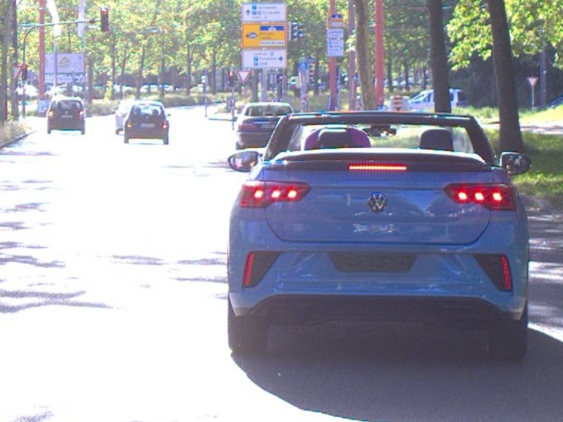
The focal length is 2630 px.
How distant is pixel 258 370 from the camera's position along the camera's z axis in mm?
14794

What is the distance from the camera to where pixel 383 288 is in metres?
14.6

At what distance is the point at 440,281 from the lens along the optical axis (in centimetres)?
1454

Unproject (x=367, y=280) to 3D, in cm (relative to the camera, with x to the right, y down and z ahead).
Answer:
(47, 38, 1456)

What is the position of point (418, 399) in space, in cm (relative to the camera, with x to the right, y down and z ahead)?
(71, 98, 1384)

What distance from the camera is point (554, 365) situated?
15.5 metres

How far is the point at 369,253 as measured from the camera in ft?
47.9

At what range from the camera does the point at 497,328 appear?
49.5ft

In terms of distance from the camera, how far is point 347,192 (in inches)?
578

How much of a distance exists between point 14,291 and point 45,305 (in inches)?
37.2

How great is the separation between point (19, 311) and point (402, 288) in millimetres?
4593

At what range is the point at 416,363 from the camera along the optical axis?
15.5 meters

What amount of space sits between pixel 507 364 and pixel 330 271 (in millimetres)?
1429

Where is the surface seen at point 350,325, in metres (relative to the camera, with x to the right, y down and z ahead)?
(0.38, 0.64, 14.81)

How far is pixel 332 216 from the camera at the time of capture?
1468 cm
